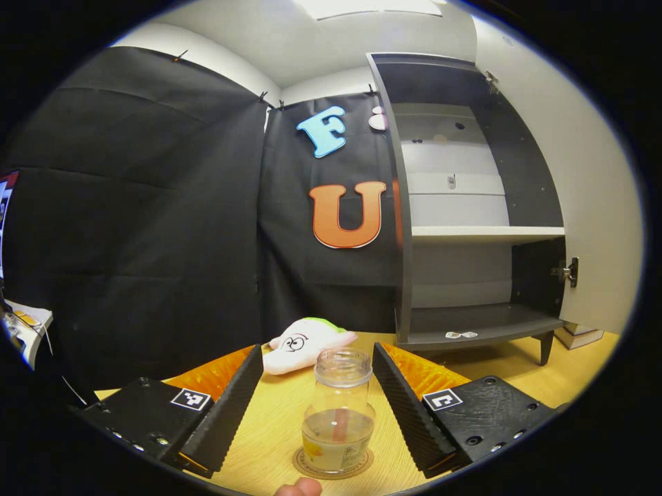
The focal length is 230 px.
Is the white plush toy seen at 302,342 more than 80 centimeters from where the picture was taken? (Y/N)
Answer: N
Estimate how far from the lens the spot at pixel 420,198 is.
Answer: 57 centimeters
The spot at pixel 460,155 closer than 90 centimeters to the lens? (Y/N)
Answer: Y
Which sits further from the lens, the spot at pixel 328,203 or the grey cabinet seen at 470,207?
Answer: the spot at pixel 328,203
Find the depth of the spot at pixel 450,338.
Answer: 29 centimeters
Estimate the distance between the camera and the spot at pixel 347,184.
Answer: 84 centimeters
